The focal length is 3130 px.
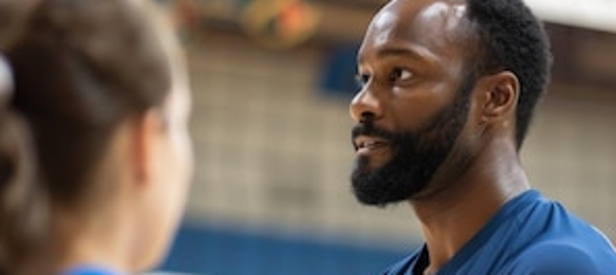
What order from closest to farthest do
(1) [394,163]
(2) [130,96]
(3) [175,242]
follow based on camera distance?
(2) [130,96] < (1) [394,163] < (3) [175,242]

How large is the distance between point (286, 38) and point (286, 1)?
2.29 feet

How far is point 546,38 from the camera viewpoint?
550 cm

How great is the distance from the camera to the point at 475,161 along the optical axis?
515 cm

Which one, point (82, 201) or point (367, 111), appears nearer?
point (82, 201)

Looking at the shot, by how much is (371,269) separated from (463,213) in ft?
58.8

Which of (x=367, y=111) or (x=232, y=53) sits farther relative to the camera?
(x=232, y=53)

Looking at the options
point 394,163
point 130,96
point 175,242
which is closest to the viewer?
point 130,96

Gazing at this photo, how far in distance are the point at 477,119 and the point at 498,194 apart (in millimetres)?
128

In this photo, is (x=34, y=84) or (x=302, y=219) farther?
(x=302, y=219)

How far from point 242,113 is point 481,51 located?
1793cm

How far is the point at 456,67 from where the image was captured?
5161mm

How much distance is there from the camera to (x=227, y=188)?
891 inches

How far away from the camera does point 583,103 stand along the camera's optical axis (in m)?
25.1

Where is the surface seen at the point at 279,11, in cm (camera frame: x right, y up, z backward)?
(-20, 88, -2202)

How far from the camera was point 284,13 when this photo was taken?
21988 mm

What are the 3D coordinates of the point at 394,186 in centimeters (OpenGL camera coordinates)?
(14, -8, -508)

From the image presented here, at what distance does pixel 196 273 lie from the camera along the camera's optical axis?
2107 centimetres

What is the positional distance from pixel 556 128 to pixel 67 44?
22.1 m

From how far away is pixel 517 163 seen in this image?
5300 mm

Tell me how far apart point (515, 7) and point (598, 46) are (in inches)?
784

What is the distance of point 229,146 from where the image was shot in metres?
23.0

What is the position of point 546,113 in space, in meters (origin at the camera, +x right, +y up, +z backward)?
(1.87, 0.19, -24.54)
